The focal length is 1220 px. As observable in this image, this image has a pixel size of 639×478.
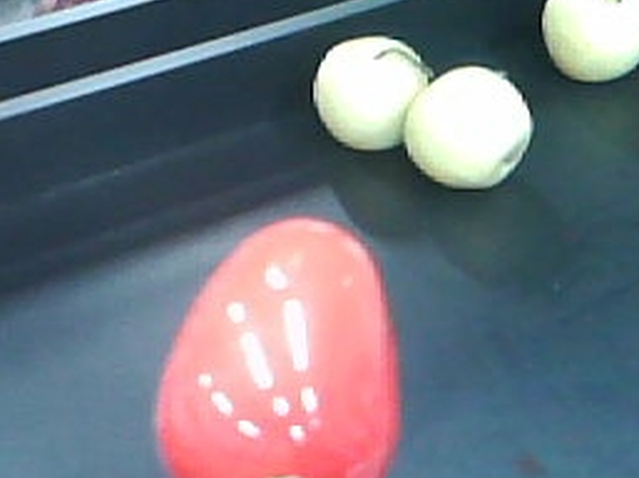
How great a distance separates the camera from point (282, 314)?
0.135 metres

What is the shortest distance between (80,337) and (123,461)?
0.117 metres

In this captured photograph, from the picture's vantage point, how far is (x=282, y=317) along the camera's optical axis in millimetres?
135

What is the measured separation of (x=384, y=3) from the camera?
37.65 inches

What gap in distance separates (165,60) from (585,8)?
0.313 meters

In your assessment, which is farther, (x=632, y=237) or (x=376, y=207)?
(x=376, y=207)

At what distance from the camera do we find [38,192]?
0.881 meters

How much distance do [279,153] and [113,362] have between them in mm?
253

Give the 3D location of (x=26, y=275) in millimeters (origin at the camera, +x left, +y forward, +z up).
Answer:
(195, 800, -24)

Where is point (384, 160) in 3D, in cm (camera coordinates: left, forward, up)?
(-4.7, 89.6, 5.7)

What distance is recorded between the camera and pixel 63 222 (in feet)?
2.789

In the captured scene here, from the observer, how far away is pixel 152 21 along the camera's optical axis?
0.988 m

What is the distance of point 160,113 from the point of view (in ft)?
2.957

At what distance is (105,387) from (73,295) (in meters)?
0.097

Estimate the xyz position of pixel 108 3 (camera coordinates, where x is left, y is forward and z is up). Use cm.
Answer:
(16.9, 97.3, 18.8)

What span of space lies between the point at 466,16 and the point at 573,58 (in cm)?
10.1

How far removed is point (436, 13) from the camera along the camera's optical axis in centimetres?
98.2

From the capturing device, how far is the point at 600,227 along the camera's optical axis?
0.806 metres

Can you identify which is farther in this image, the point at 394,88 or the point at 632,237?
the point at 394,88

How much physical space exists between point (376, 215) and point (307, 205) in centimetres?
4.8
